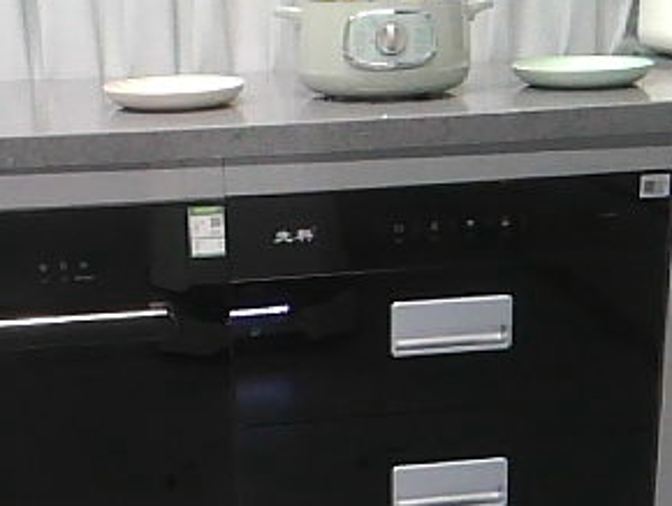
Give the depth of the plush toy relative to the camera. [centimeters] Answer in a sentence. I can't find the plush toy in this picture.
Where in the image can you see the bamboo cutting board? I'd need a view that shows the bamboo cutting board, and this one doesn't.
Locate a pale green pot with one point. column 376, row 49
